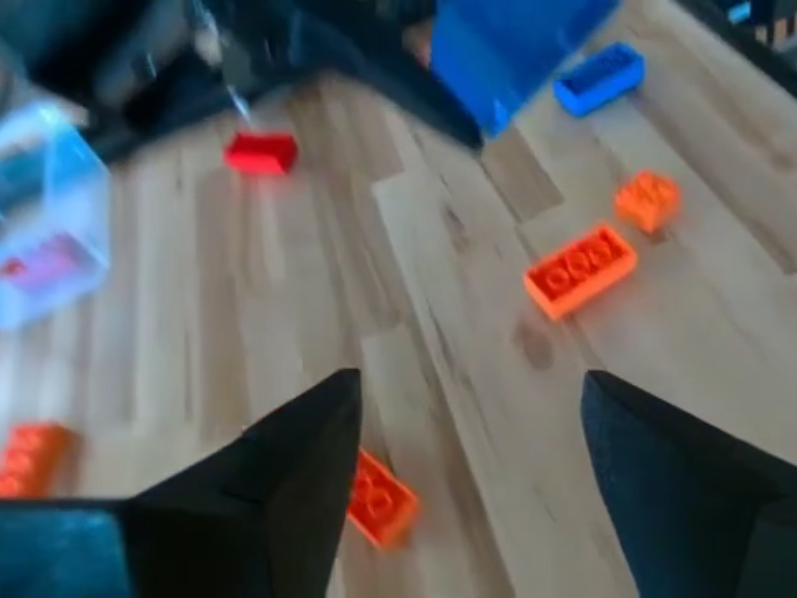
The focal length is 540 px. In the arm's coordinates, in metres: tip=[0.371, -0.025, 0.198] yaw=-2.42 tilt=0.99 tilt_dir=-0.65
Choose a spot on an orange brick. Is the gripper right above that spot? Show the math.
Orange brick: pixel (379, 497)
Where the gripper would land: (572, 567)
Gap right in the image ≈ -0.098 m
Gap up in the image ≈ 0.037 m
Image right, in the arm's axes = (cos(yaw), sin(yaw)) = (cos(-2.42), sin(-2.42)) = (-0.751, -0.661)
Image up, in the arm's axes = (-sin(yaw), cos(yaw)) = (0.661, -0.751)
Move = gap right × image right + gap up × image up = -0.098 × (-0.751, -0.661) + 0.037 × (0.661, -0.751) = (0.098, 0.037) m
Target = tip + move = (0.371, -0.025) + (0.098, 0.037) = (0.469, 0.012) m
Length of the move = √(0.098² + 0.037²) = 0.105 m
Lined up (within 0.02 m)? 0.105 ≥ 0.02, so no
